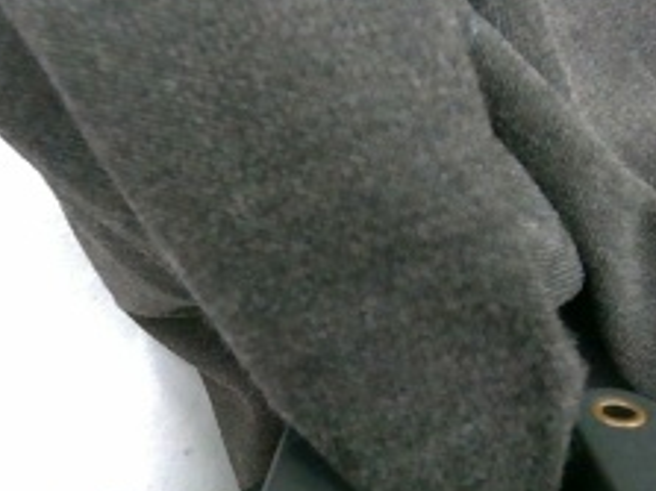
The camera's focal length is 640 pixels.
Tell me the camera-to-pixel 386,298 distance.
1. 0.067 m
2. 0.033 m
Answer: 1. 0.067 m
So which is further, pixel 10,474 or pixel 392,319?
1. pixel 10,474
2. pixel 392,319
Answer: 1. pixel 10,474
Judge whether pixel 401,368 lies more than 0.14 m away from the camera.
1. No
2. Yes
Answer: 1. No
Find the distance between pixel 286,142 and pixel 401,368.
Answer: 0.026 m
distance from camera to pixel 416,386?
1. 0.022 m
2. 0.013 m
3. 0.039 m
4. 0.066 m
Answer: 4. 0.066 m
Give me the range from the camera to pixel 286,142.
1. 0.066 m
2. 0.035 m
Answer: 1. 0.066 m
